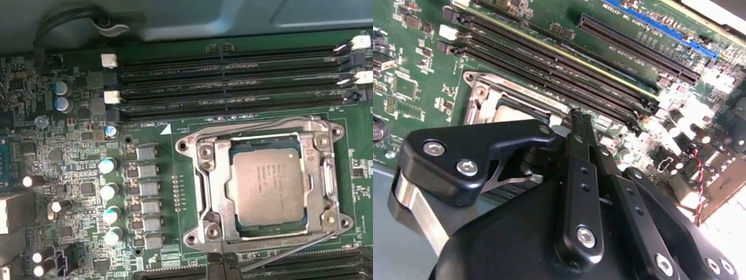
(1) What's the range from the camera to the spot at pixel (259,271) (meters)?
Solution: Approx. 0.180 m
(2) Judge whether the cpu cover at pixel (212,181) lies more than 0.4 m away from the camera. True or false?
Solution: False
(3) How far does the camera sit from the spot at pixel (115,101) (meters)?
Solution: Approx. 0.168 m
